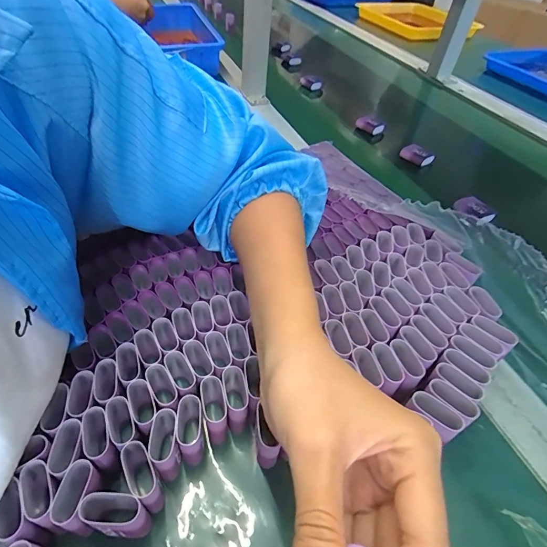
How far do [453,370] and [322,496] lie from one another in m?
0.183

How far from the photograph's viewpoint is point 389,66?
102.9 cm

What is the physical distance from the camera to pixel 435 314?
31.8 centimetres

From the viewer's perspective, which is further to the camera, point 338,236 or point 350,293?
point 338,236

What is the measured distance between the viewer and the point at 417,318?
0.312 meters

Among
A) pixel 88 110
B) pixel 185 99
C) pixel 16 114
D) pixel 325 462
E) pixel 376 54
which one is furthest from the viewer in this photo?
pixel 376 54

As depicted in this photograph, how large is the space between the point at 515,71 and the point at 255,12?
0.600m

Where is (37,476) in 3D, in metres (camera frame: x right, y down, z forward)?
(-0.148, 0.127, 0.208)

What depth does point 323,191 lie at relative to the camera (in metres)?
0.328

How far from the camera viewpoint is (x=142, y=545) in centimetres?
21.5

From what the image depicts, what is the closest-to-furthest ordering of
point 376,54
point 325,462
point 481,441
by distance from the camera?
point 325,462, point 481,441, point 376,54

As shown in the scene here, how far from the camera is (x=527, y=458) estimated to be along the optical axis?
0.914 feet

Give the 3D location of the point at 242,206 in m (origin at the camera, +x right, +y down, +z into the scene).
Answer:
(-0.027, -0.055, 0.306)

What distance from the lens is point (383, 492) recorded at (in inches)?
6.46

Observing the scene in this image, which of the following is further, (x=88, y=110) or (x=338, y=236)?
(x=338, y=236)

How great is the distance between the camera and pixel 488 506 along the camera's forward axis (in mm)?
252

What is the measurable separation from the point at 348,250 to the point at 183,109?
0.202 meters

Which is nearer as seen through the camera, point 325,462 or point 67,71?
point 325,462

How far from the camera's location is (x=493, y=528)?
242 millimetres

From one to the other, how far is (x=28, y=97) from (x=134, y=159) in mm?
79

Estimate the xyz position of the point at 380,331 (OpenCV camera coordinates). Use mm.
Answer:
(85, 47, 301)

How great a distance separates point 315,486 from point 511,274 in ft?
0.902

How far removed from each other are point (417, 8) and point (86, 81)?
1.435 metres
